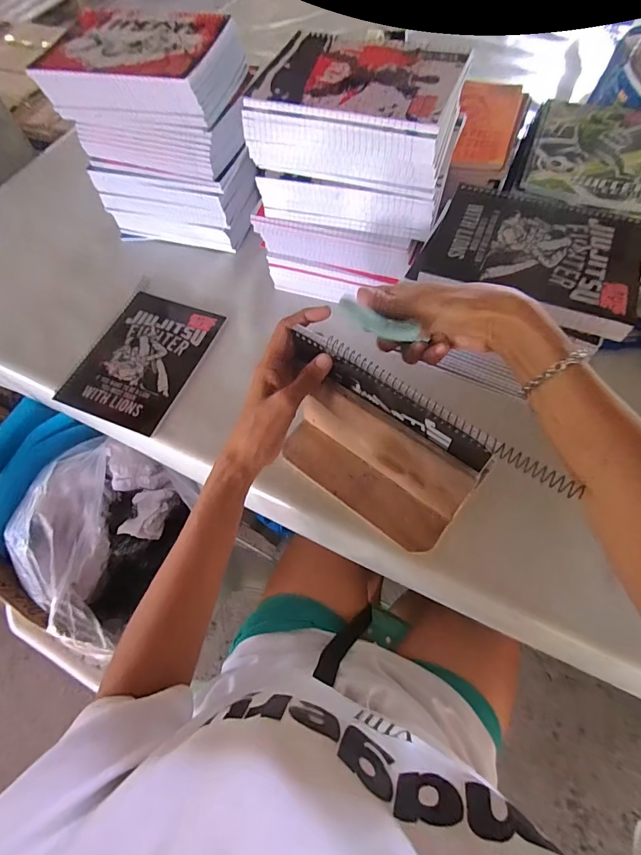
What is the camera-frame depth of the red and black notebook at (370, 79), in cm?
42.6
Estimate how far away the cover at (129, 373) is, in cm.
55.8
